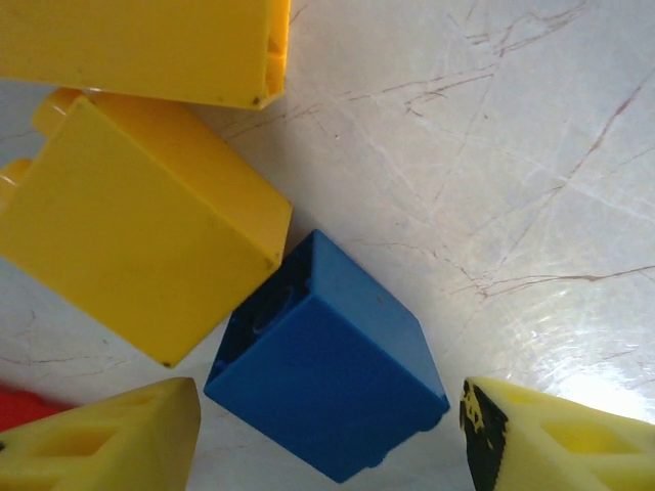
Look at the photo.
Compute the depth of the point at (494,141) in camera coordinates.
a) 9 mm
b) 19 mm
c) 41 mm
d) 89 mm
d
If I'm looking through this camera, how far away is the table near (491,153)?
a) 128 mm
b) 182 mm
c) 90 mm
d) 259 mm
c
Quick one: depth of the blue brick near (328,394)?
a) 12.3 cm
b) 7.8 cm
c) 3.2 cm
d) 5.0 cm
b
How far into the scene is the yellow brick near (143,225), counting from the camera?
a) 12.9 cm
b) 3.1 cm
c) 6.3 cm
c
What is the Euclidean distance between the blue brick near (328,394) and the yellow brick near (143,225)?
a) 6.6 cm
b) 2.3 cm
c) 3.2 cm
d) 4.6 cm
d
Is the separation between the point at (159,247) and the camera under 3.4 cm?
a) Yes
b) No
b
